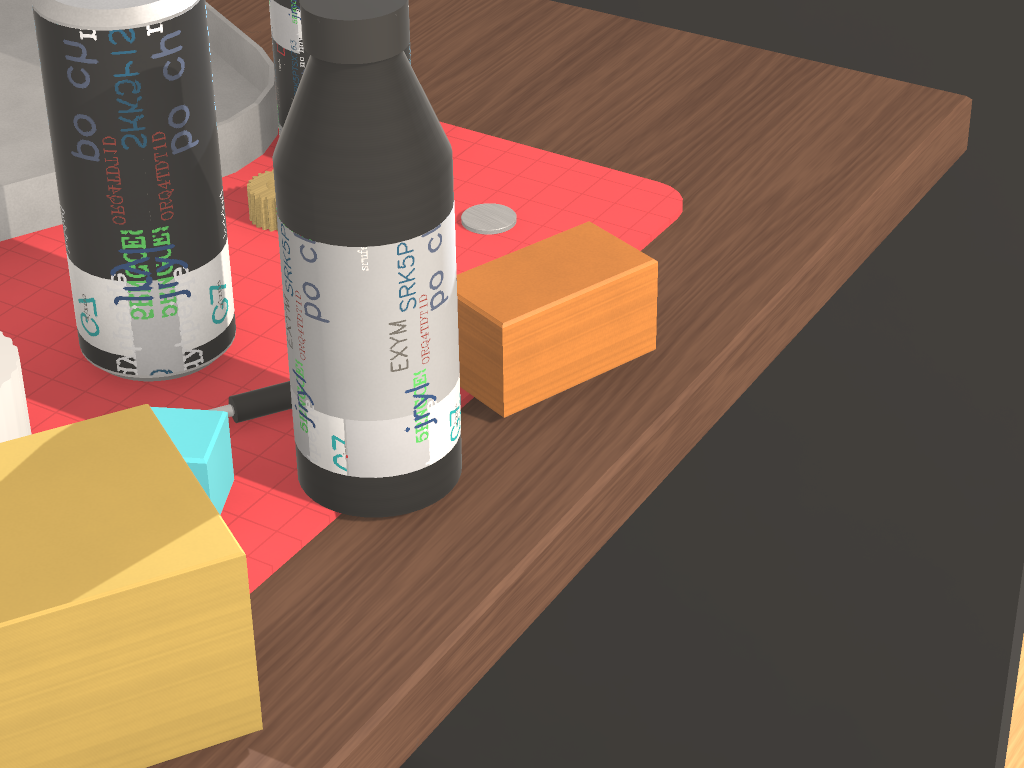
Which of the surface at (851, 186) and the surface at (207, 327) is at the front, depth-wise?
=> The surface at (207, 327) is in front.
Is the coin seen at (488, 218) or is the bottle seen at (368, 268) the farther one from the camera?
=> The coin is deeper.
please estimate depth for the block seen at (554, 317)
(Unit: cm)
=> It's roughly 72.7cm from the lens.
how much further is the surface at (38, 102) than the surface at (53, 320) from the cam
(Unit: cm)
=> It's 13.7cm deeper.
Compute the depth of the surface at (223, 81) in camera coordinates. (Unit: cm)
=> 94.0cm from the camera.
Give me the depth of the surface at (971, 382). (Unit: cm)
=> The depth is 117.1cm.
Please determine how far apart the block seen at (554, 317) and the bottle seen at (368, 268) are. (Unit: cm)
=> Close to 10.2cm.
